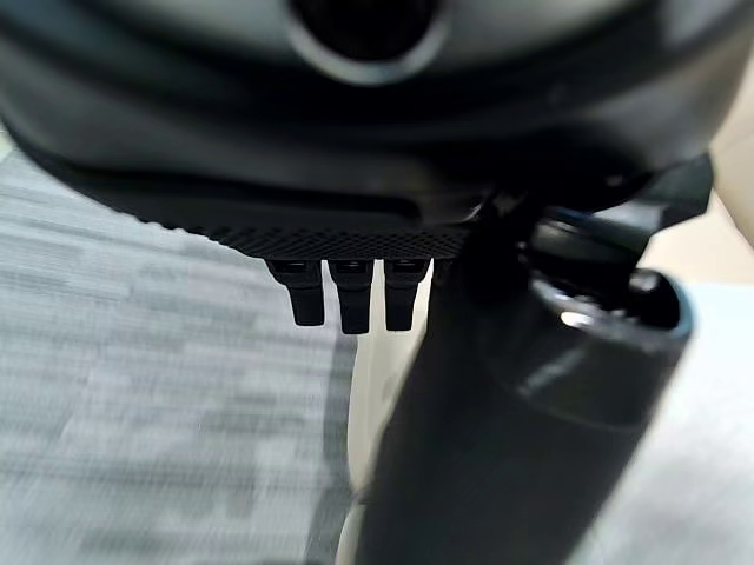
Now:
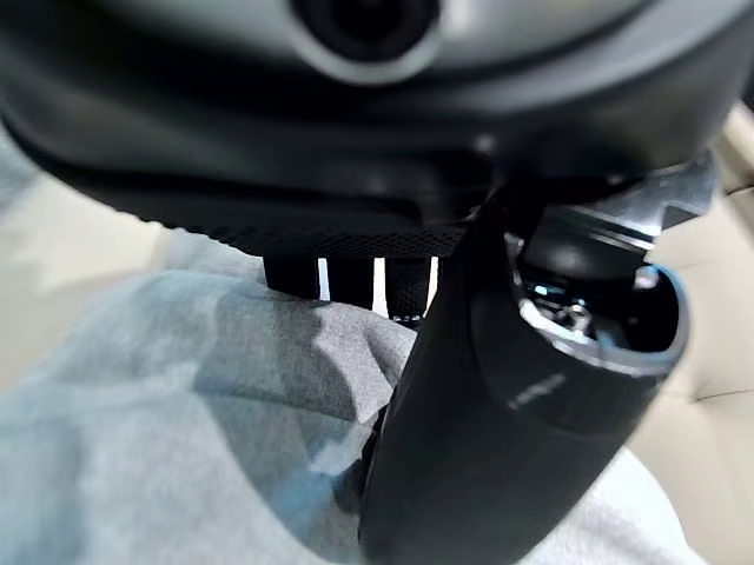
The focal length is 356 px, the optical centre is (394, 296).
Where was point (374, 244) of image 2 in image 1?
on the gripper
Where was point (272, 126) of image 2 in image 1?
on the gripper
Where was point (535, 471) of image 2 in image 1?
on the gripper
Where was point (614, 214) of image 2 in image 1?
moved
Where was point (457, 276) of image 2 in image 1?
on the gripper
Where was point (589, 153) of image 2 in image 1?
on the gripper
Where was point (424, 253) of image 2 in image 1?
on the gripper
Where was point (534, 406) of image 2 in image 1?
on the gripper
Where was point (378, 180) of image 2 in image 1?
on the gripper
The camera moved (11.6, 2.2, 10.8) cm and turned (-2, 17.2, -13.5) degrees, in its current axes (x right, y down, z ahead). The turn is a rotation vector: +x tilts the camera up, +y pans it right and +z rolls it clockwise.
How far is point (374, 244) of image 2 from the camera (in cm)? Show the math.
Same point in image 1: it moves with the camera, so can't triangulate
Depth by eye ≈ 8.8 cm
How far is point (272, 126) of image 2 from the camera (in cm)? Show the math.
Same point in image 1: it moves with the camera, so can't triangulate
Depth by eye ≈ 4.9 cm
